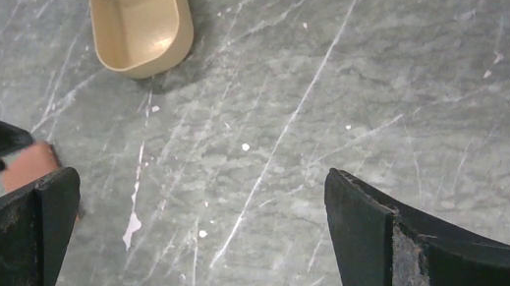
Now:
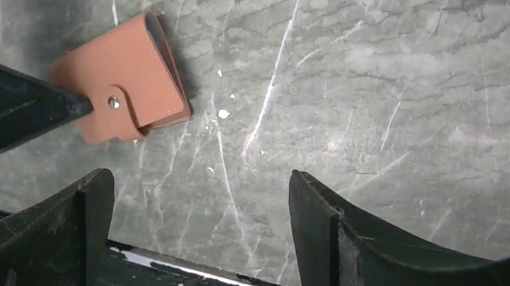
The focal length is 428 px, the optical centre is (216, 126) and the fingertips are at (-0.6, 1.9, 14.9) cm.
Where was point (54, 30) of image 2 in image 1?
[90, 155]
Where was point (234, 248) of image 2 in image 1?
out of view
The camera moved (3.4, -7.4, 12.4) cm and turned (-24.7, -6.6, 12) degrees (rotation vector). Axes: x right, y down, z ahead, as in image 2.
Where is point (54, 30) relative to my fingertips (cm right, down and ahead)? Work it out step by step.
Same point in image 1: (90, 155)
Lens distortion: small
Corrected for the turn = (90, 155) rotated by (24.7, 6.6, -12) degrees = (126, -12)
Shift in x = 126 - 54 = 72 px
Pixels from centre = 126 - 216 = -90 px
Depth = (focal length * move right - pixels from centre * move ahead) / shift = (428 * 3.4 - (-90) * 12.4) / 72 = (1455.2 - (-1116)) / 72 = 2571.2 / 72 = 35.7 cm
Right of the camera ≈ -13.7 cm
Down from the camera ≈ -8.1 cm
From the fingertips = (right, down, depth) - fingertips = (-13.7, -8.1, 35.7) - (-0.6, 1.9, 14.9) = (-13.1, -10.0, 20.8) cm
If I closed now, would that point be between the fingertips? no
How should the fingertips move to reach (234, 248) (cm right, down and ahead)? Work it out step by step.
Same point in image 1: out of view, so can't triangulate
Depth ≈ 33.5 cm
Right of the camera = (x - centre x) * depth / focal length = (234 - 216) * 33.5 / 428 = 1.4 cm
Down from the camera = (y - centre y) * depth / focal length = (248 - 126) * 33.5 / 428 = 9.5 cm
From the fingertips = (right, down, depth) - fingertips = (1.4, 9.5, 33.5) - (-0.6, 1.9, 14.9) = (2.0, 7.6, 18.6) cm
If I closed now, would that point be between the fingertips? no
